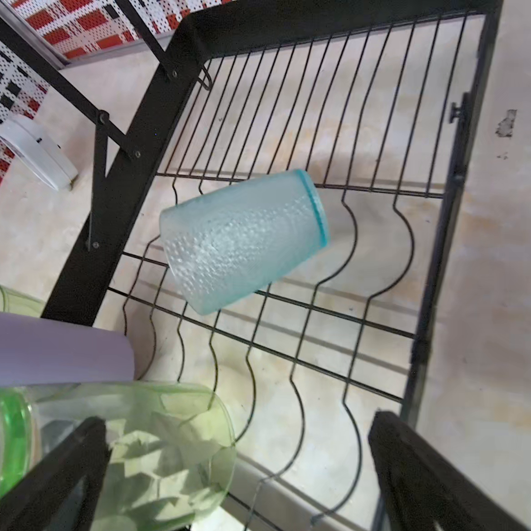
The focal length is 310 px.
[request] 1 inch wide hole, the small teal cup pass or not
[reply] nope
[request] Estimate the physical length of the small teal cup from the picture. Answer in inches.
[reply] 4.0 inches
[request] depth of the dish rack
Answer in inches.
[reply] 11.3 inches
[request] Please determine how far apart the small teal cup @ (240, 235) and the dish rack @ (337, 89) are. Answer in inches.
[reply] 7.6 inches
